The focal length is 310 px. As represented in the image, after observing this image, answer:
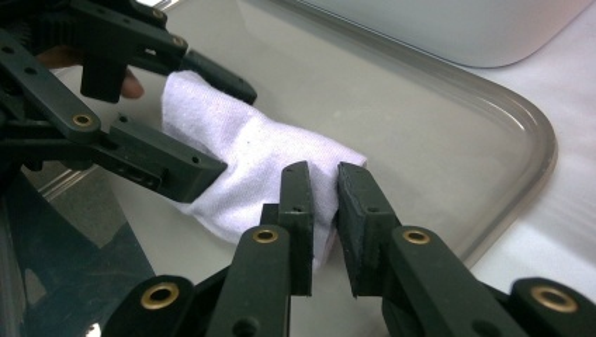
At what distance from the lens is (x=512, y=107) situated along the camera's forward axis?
139mm

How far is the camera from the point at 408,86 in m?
0.162

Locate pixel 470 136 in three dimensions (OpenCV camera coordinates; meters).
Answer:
(0.079, -0.015, 0.137)

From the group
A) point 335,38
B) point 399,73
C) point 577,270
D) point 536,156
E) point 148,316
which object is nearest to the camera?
point 148,316

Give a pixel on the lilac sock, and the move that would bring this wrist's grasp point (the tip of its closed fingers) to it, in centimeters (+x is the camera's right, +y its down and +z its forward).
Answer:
(246, 159), offset (-2.5, -1.1, -1.2)

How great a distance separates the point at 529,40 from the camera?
5.58 inches

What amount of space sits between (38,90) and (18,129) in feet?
0.051

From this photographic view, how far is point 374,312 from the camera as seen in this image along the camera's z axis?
0.349 feet

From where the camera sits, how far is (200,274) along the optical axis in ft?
0.410

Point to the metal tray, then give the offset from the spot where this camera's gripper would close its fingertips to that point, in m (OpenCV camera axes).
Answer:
(492, 111), offset (0.083, -0.035, 0.029)

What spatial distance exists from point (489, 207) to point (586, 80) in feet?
0.281

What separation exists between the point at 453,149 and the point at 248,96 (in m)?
0.101

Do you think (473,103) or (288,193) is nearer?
(288,193)

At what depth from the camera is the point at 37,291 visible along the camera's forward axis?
0.139 m

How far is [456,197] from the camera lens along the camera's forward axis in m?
0.123

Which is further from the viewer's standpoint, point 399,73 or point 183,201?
point 399,73

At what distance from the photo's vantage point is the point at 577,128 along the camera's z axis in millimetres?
129

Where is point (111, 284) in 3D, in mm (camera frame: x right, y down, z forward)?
(-81, 51, 133)

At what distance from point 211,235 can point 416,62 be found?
0.141m
